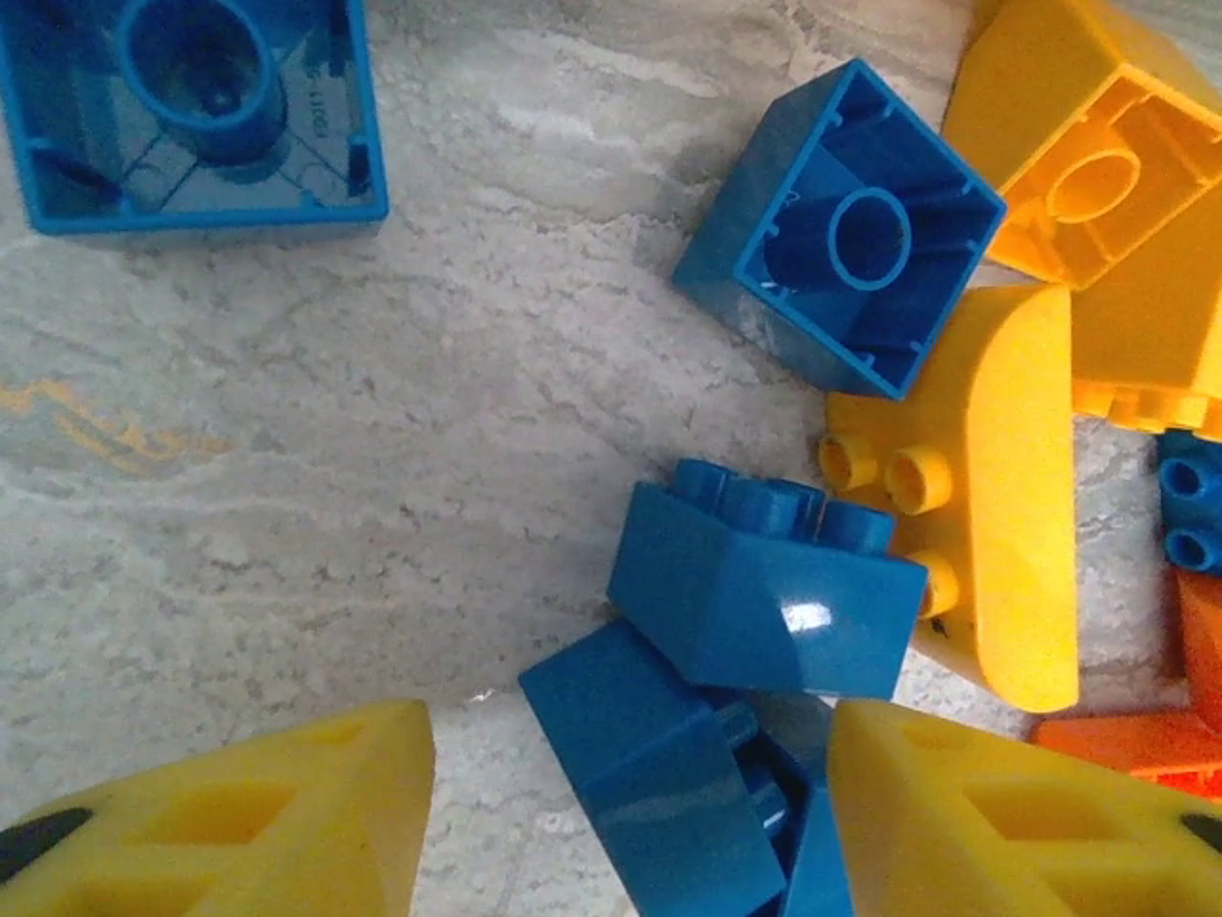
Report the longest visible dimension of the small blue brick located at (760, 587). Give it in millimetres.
42 mm.
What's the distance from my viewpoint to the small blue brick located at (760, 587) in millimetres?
90 mm.
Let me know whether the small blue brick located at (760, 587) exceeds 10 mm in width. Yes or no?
Yes.
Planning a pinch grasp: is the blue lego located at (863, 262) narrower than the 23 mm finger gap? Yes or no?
No.
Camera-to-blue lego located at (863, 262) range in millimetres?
104 mm.
